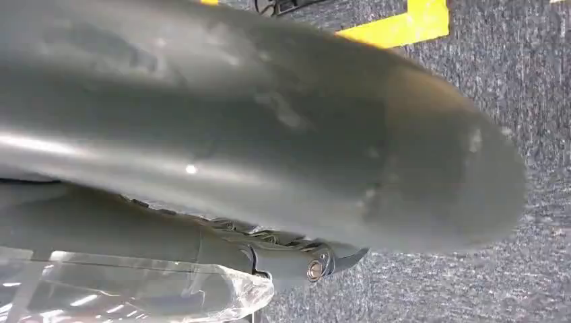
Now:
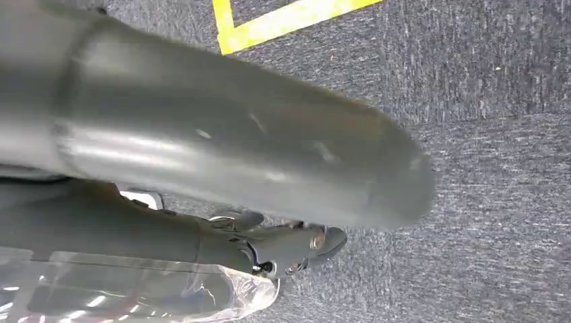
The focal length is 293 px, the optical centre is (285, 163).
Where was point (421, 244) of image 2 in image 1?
[398, 288]
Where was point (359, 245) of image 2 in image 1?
[337, 287]
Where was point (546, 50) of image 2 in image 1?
[510, 110]
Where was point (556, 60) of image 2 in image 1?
[519, 120]
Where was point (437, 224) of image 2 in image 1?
[413, 268]
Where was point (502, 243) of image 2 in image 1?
[476, 290]
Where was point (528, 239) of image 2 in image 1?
[500, 288]
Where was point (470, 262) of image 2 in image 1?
[445, 309]
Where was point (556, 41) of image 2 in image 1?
[518, 103]
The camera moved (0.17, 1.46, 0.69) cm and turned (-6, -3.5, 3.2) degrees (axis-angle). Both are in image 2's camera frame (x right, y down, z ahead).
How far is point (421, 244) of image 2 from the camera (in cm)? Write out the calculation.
Same point in image 1: (398, 288)
Lens distortion: small
Corrected for the turn = (398, 288) rotated by (6, 3.5, -3.2) degrees = (420, 249)
Disparity in y = 249 − 244 = 5 px, too small to triangulate
Depth ≈ 63.4 cm
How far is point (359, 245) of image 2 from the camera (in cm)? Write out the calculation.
Same point in image 1: (337, 287)
Lens distortion: small
Corrected for the turn = (337, 287) rotated by (6, 3.5, -3.2) degrees = (359, 250)
Disparity in y = 250 − 245 = 5 px, too small to triangulate
Depth ≈ 70.7 cm
